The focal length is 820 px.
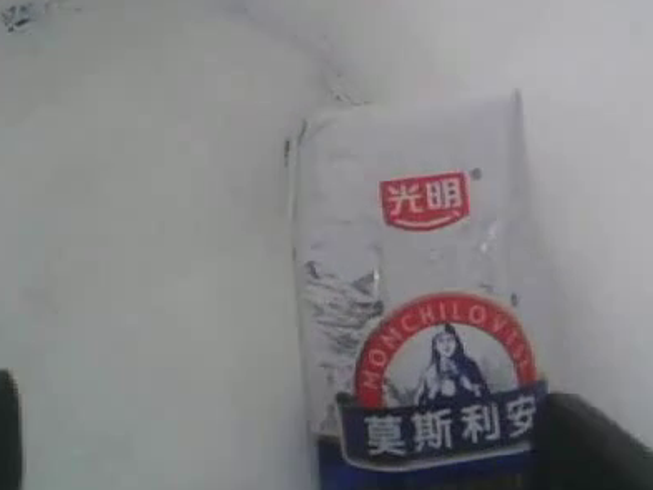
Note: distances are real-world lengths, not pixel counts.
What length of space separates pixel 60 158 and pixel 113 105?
0.059 ft

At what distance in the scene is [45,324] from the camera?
19.2 cm

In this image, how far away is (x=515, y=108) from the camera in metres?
0.157

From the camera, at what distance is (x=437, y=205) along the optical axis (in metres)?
0.152

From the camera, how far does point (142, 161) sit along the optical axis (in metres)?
0.194

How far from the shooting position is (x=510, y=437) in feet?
0.504

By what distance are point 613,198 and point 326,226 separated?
0.088 m

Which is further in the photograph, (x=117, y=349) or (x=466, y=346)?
(x=117, y=349)

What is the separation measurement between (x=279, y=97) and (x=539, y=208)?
6.9 cm

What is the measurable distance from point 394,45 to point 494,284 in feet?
0.242

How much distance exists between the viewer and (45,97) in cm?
19.1

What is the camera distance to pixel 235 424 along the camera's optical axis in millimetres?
197

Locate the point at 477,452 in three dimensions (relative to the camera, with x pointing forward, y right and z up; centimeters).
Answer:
(15.3, 2.8, -3.8)

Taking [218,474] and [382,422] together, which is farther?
[218,474]

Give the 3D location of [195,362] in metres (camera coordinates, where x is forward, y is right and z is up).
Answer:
(0.196, -0.032, -0.028)

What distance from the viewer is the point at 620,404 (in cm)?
20.7

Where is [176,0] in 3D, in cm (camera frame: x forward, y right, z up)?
(19.4, -3.6, 5.9)

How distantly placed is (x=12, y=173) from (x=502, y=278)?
0.379 feet

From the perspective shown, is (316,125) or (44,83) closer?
(316,125)

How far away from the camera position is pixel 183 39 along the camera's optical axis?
0.638 feet

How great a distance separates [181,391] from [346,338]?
0.060 m
